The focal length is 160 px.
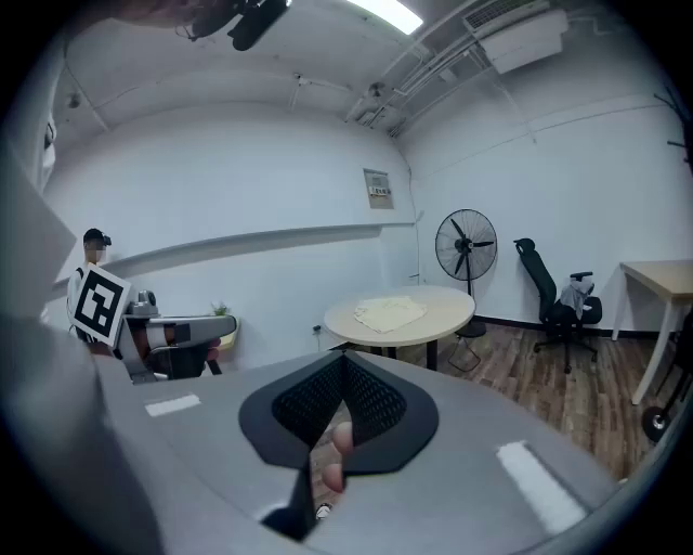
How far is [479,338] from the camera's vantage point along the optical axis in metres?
1.469

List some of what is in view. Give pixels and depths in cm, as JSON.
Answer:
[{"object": "pale cloth", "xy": [389, 313], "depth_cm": 91.1}]

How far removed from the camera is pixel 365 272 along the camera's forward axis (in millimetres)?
2060

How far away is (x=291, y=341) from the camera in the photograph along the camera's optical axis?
1.614m

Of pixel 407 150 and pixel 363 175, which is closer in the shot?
pixel 363 175

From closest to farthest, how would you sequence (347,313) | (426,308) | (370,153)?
(426,308), (347,313), (370,153)

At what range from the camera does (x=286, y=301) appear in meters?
1.599

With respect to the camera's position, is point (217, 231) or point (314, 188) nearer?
point (217, 231)

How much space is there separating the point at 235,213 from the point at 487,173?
266.8cm

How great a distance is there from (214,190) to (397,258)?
2.239m

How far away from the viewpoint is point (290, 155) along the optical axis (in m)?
1.474

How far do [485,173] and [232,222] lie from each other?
8.842 feet

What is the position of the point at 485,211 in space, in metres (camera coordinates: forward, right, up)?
(1.517, 1.590, 0.692)

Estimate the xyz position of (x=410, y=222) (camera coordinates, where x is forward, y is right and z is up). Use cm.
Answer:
(227.0, 91.5, 71.6)

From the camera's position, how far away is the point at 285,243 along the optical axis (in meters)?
1.603

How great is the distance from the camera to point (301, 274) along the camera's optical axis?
1678mm

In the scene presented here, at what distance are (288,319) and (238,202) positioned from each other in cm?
122.9

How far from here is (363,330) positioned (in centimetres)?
79.5
